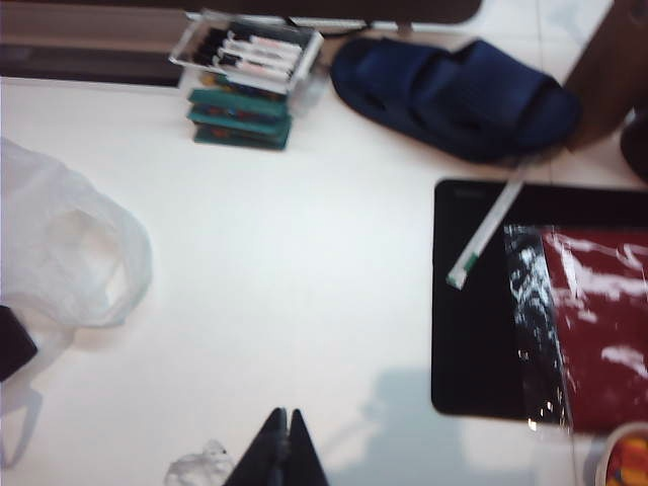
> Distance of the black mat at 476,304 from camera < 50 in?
Yes.
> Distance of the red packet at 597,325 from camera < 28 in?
Yes.
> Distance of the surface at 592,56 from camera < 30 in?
Yes.
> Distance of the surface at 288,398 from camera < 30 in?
Yes.
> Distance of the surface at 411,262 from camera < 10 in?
No.
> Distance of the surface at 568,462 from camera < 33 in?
Yes.
